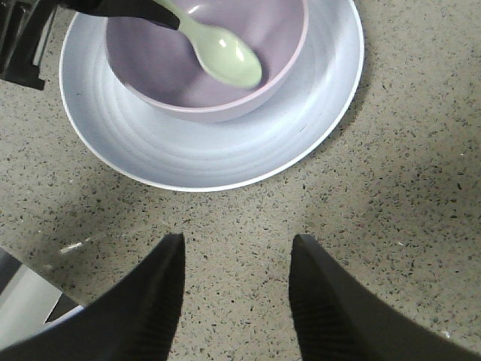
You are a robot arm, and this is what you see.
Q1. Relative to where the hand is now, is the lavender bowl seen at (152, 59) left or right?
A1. Left

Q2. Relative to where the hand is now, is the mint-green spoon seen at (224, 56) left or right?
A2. Left

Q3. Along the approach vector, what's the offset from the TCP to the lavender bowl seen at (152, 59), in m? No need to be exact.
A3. Approximately 0.18 m

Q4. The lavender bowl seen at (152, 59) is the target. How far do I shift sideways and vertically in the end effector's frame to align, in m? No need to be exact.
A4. 0.06 m left and 0.05 m up

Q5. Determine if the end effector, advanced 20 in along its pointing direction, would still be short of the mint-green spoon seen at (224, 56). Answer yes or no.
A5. No

